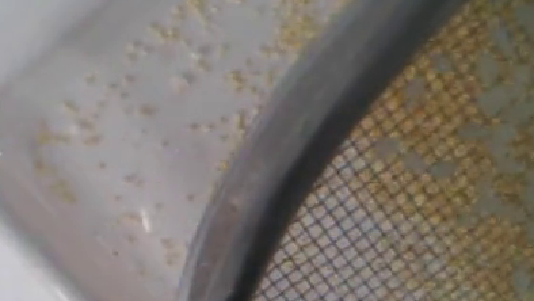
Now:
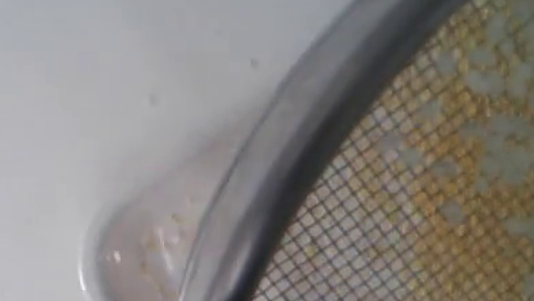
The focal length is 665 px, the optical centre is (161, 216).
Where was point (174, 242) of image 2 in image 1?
[72, 132]
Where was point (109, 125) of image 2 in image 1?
out of view
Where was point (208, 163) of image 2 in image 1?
[99, 32]
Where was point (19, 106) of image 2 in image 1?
out of view
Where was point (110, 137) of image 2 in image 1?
out of view
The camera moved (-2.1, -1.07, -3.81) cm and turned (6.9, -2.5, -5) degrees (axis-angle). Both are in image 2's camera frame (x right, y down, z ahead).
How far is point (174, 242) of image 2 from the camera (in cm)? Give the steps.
In image 1: (72, 132)
Lens distortion: small
Without the rotation = (72, 132) rotated by (-6.9, 2.5, 5) degrees = (106, 207)
Shift in x = 106 - 174 = -68 px
Pixels from centre = 106 - 161 = -55 px
Depth = (focal length * move right - pixels from centre * move ahead) / shift = (665 * (-2.1) - (-55) * (-3.81)) / (-68) = (-1396.5 - 209.55) / (-68) = -1606.05 / (-68) = 23.6 cm
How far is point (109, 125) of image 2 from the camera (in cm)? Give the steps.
In image 1: out of view, so can't triangulate
Depth ≈ 22.1 cm
